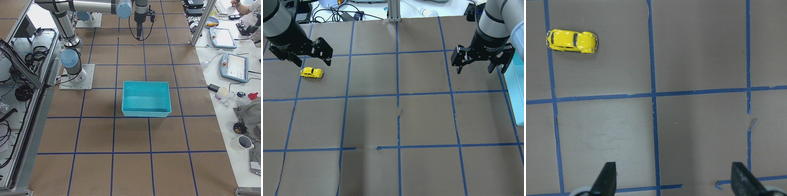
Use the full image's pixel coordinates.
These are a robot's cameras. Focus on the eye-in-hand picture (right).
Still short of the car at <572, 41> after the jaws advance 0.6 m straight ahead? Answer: No
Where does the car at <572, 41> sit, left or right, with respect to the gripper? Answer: Left
